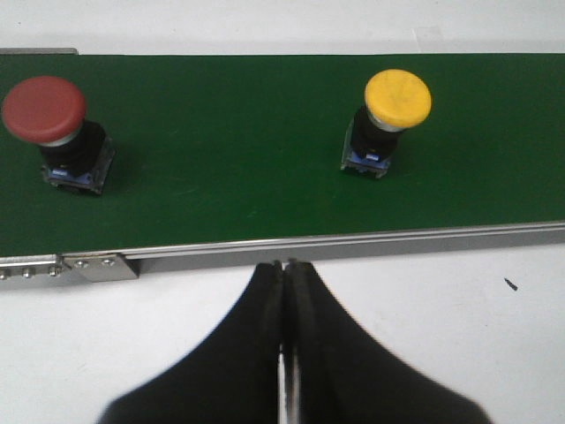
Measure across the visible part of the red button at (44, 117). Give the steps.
Physical size ~ 3.5 cm
Edge pixels: (38, 77), (49, 142)
Apparent size = sqrt((49 - 38)**2 + (142 - 77)**2) = 66 px
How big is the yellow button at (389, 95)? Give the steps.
Physical size ~ 3.6 cm
Edge pixels: (366, 90), (430, 106)
Apparent size = sqrt((430 - 366)**2 + (106 - 90)**2) = 66 px
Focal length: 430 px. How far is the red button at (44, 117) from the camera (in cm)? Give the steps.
Depth = focal length * physical size / apparent size = 430 * 3.5 / 66 = 22.8 cm
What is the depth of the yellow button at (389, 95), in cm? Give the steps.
Depth = focal length * physical size / apparent size = 430 * 3.6 / 66 = 23.5 cm
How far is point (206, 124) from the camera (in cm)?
30.6
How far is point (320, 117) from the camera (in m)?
0.318
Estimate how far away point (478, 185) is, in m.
0.311
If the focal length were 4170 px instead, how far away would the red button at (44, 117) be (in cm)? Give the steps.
Depth = focal length * physical size / apparent size = 4170 * 3.5 / 66 = 221.1 cm
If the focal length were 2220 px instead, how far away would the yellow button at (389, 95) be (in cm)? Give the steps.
Depth = focal length * physical size / apparent size = 2220 * 3.6 / 66 = 121.1 cm
